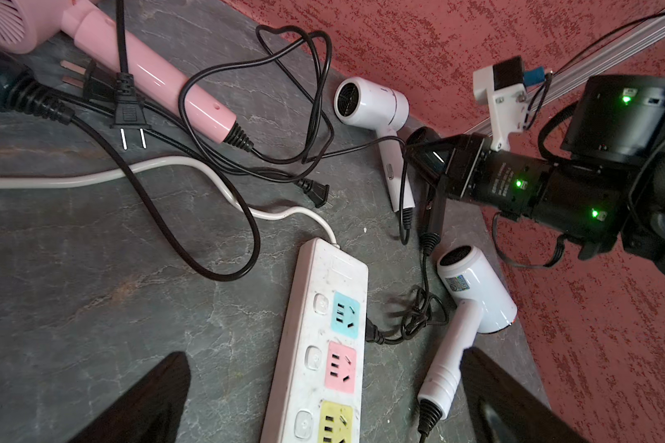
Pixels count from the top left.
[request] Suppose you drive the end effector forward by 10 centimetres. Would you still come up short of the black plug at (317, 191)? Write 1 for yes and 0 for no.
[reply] 1
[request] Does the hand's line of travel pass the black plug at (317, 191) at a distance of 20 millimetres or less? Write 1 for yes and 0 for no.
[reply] 0
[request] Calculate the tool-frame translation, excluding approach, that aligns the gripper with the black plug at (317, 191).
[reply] 0.8 centimetres to the left; 4.6 centimetres down
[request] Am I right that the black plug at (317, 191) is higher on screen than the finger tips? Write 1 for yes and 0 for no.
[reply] 1
